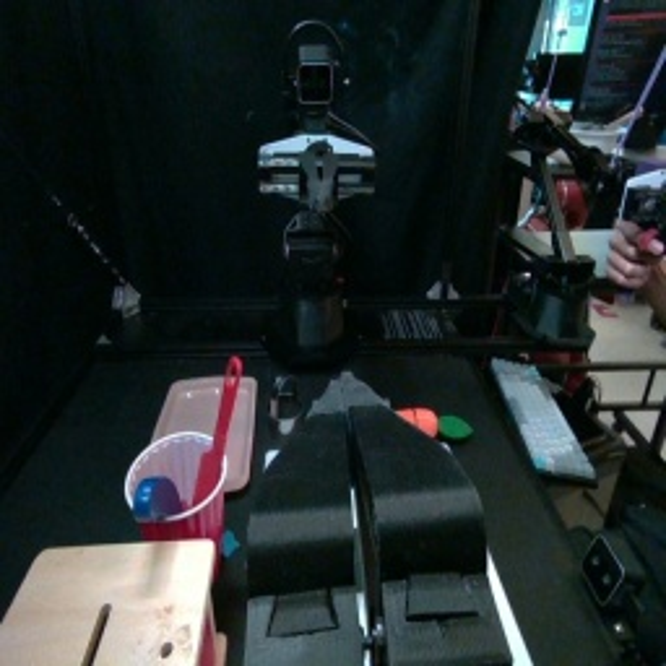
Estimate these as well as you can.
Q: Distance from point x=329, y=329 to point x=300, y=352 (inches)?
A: 2.6 inches
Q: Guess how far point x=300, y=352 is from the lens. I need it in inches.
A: 31.6 inches
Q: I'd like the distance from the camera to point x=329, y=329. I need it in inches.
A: 31.6 inches
